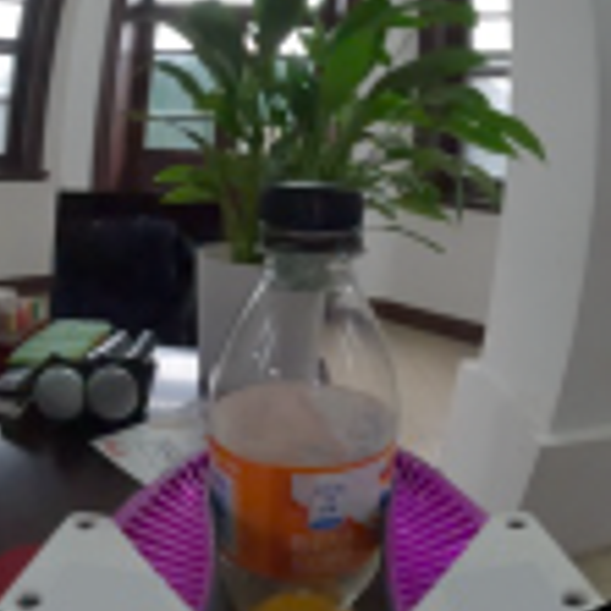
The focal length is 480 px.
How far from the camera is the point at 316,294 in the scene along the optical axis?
0.105 meters

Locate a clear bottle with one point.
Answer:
(299, 470)

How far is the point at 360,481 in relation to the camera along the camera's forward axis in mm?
103

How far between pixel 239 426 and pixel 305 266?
38 millimetres

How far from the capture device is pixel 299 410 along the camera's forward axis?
10.0 centimetres

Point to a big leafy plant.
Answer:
[327,96]

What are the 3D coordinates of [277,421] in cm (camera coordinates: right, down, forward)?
(-0.6, 2.5, 10.0)

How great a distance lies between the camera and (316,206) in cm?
10.1

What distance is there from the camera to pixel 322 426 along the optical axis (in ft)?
0.328

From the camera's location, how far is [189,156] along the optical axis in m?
4.022

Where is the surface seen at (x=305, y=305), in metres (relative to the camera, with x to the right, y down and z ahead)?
(0.000, 0.000, 0.104)

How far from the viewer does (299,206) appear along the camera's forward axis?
10.1cm

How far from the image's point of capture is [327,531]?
0.104 m
